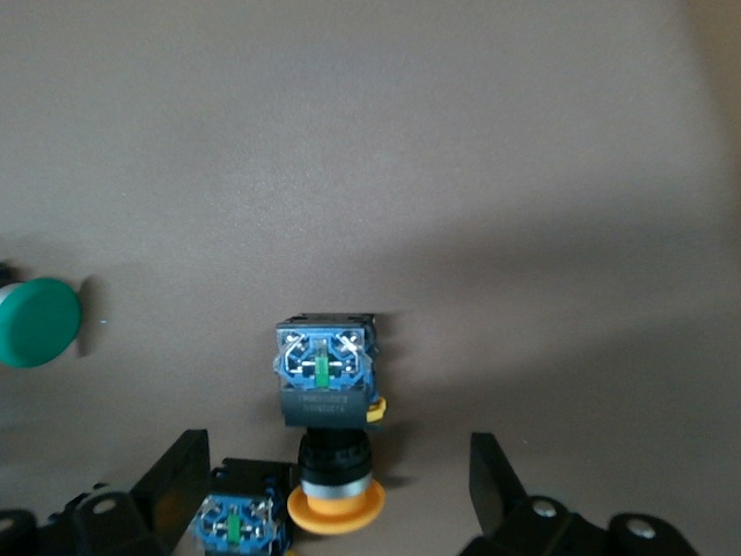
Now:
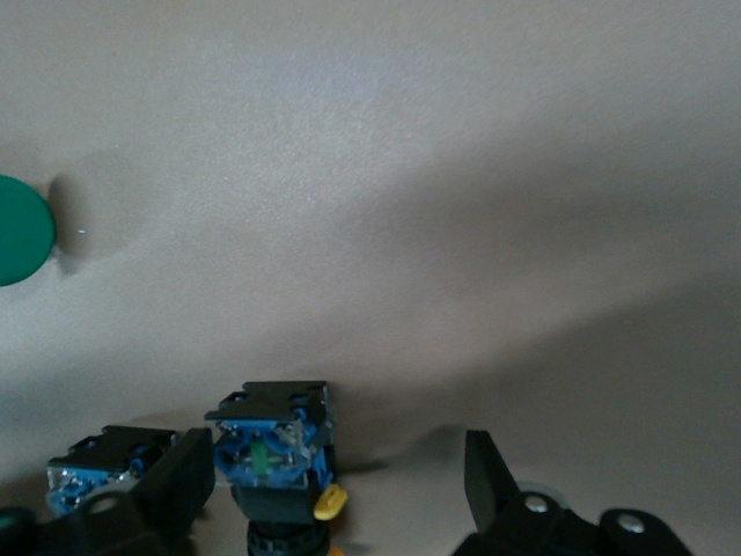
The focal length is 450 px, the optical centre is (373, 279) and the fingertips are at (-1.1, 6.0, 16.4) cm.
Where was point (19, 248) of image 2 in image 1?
[52, 336]
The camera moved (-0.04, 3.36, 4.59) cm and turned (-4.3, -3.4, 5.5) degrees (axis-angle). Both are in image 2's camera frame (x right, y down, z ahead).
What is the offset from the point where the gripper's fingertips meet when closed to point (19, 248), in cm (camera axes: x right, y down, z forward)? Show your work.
In image 1: (52, 336)
Lens distortion: small
Without the rotation = (52, 336) rotated by (4.3, 3.4, -5.5) degrees = (98, 328)
Shift in y = 328 − 248 = 80 px
Pixels from centre = 328 − 279 = 49 px
Depth = (focal length × move down − pixels from centre × move ahead) / shift = (450 × 3.36 − 49 × 4.59) / 80 = (1512 − 224.91) / 80 = 1287.09 / 80 = 16.1 cm
Right of the camera ≈ -12.9 cm
Down from the camera ≈ -1.1 cm
Offset = (right, down, depth) − fingertips = (-12.9, -1.1, 16.1) − (-1.1, 6.0, 16.4) = (-11.8, -7.1, -0.3) cm
Would closing now pinch that exact spot? no
